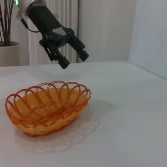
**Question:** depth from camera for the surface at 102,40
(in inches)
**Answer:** It's about 48.8 inches away.

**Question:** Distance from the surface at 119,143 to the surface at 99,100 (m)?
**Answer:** Best guess: 0.158 metres.

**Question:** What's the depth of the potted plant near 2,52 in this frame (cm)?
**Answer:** I'd say 184.9 centimetres.

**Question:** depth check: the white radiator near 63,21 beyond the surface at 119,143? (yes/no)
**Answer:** Yes

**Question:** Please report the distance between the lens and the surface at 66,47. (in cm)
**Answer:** Its depth is about 167.2 centimetres.

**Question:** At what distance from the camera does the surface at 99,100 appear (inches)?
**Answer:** 19.1 inches.

